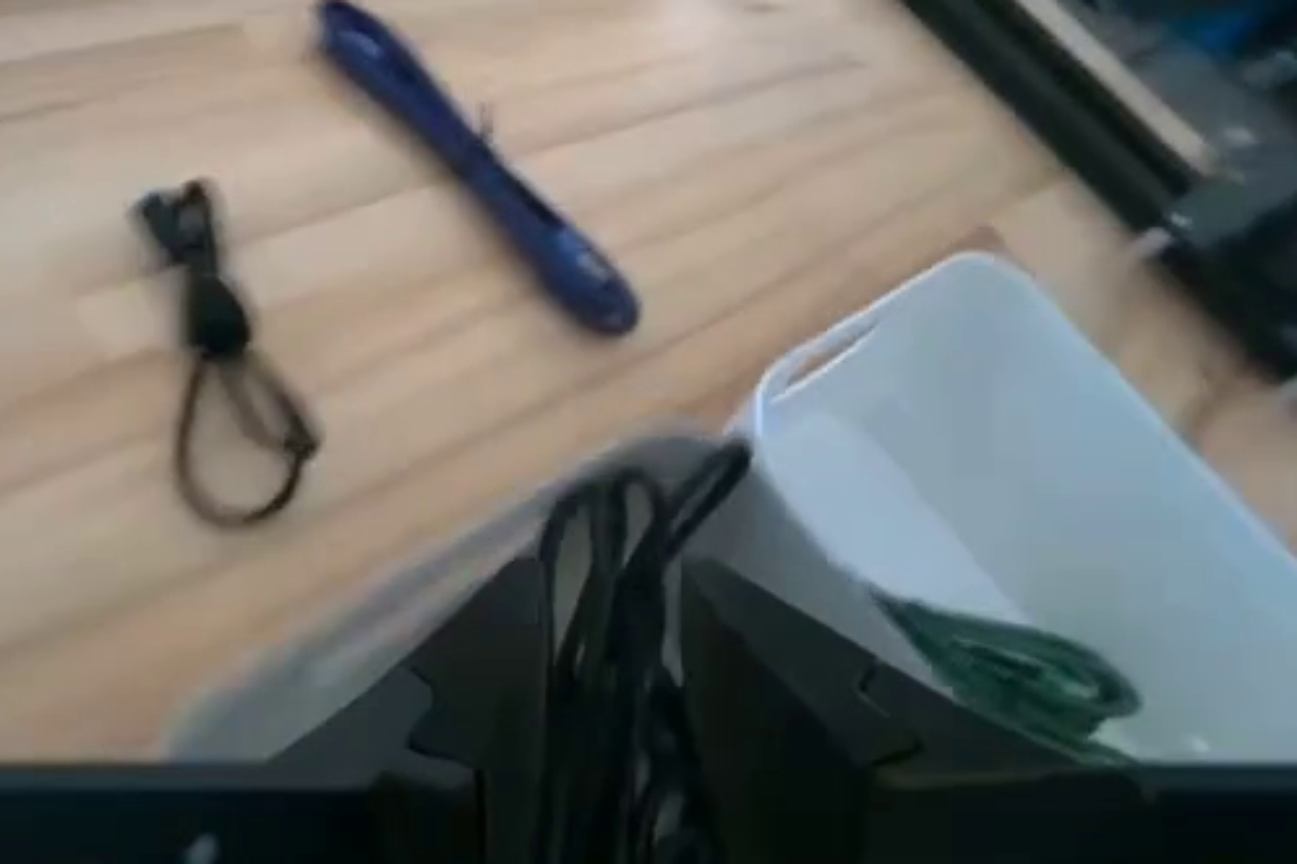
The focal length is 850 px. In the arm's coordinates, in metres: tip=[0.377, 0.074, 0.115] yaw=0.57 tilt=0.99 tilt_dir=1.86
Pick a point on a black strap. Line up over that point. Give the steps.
Black strap: pixel (178, 212)
Where the gripper would land: (393, 790)
Offset right in the image ≈ -0.083 m
Offset up in the image ≈ 0.148 m
Image right, in the arm's axes = (cos(yaw), sin(yaw)) = (cos(0.57), sin(0.57)) = (0.842, 0.540)
Image up, in the arm's axes = (-sin(yaw), cos(yaw)) = (-0.540, 0.842)
Move = offset right × image right + offset up × image up = -0.083 × (0.842, 0.540) + 0.148 × (-0.540, 0.842) = (-0.150, 0.080) m
Target = tip + move = (0.377, 0.074) + (-0.150, 0.080) = (0.227, 0.154) m
Length of the move = √((-0.150)² + 0.080²) = 0.170 m
Lined up already (within 0.02 m)? 0.170 ≥ 0.02, so no
